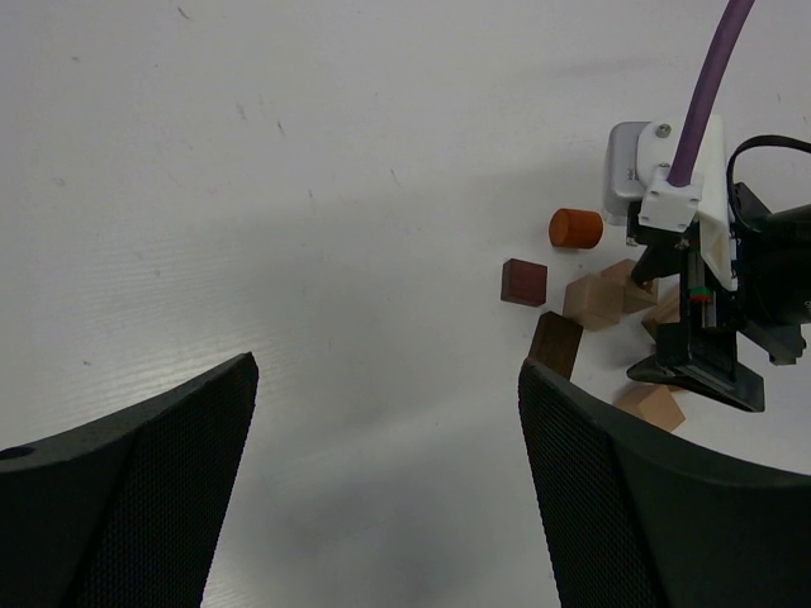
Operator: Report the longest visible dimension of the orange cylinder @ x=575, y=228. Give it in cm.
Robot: 3.8 centimeters.
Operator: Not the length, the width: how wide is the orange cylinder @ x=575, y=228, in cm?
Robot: 2.7 centimeters.
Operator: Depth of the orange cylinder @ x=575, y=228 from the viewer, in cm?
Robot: 36.4 centimeters.
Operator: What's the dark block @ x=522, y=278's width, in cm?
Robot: 3.3 centimeters.
